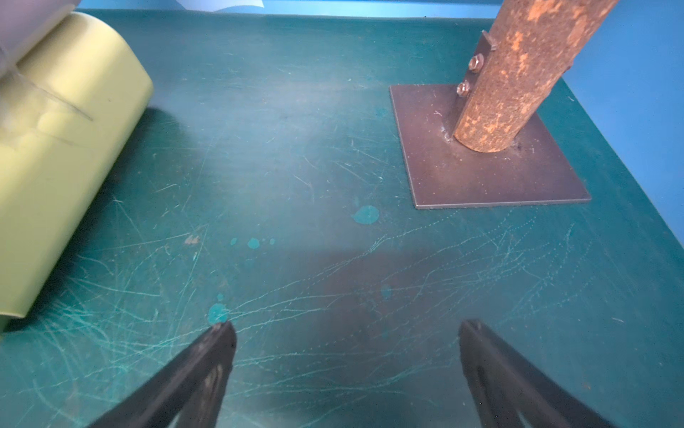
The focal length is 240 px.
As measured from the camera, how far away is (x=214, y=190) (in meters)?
0.203

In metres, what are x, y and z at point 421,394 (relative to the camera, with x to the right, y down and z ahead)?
(0.046, 0.099, 0.136)

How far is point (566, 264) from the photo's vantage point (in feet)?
0.589

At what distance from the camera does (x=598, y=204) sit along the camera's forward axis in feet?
0.678

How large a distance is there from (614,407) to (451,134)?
0.685 ft

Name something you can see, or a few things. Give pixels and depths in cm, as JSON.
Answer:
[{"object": "rusty tree trunk", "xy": [517, 74], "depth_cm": 17.5}]

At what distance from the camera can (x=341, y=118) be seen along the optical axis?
252 millimetres

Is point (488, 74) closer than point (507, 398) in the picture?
No

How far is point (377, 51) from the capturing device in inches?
12.62

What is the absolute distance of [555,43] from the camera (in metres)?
0.155

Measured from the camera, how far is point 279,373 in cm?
13.7

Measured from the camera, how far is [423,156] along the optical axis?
22.6 cm

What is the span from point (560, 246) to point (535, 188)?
50 mm

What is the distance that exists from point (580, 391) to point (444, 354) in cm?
8.0

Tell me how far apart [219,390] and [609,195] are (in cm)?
31.7

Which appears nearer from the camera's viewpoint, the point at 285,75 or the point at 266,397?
the point at 266,397

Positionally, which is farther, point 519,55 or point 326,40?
point 326,40

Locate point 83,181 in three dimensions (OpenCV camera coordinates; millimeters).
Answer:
(-191, -18, 178)
